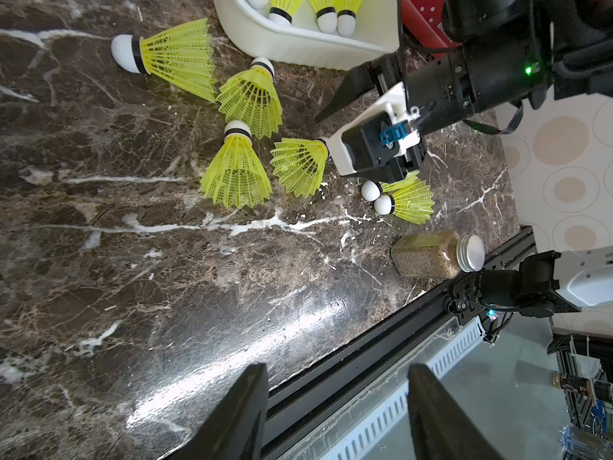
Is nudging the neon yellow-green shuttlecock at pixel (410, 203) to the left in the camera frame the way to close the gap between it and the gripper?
yes

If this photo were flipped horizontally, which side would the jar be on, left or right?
left

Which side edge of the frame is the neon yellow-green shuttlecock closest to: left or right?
right

